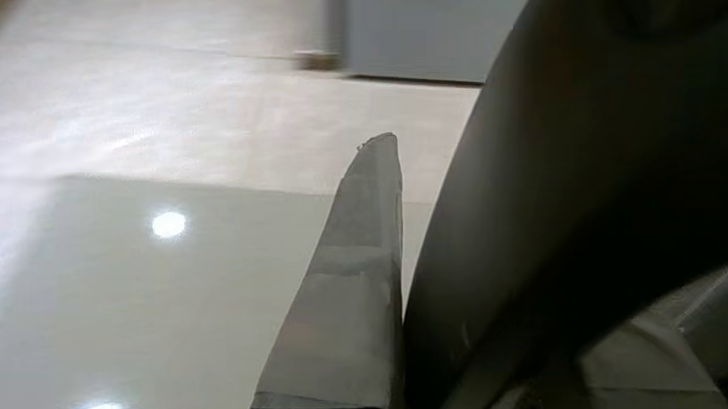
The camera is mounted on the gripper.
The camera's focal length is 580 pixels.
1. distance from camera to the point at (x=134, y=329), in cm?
52.6 cm
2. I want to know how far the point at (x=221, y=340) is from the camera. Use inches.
20.6 in
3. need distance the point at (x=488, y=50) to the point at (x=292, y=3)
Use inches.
27.9 in
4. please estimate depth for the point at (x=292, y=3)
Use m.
1.931 m
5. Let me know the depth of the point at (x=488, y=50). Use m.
1.627 m
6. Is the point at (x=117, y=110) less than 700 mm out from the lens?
no
